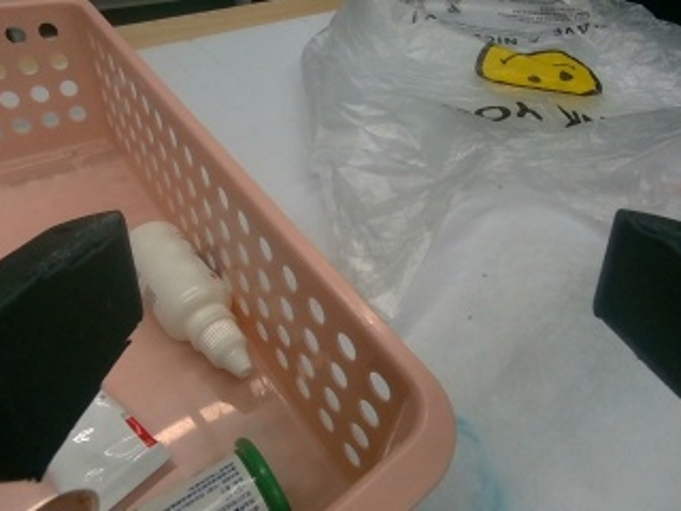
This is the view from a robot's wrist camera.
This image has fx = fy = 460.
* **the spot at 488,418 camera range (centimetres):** 19.7
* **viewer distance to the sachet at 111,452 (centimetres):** 16.2
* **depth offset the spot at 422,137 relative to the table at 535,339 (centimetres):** 10.6
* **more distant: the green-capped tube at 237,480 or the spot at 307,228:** spot at 307,228
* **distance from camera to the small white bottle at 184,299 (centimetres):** 18.5
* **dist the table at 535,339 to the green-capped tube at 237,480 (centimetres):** 15.8
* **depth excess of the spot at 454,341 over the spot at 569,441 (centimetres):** 2.9
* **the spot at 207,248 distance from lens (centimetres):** 20.9
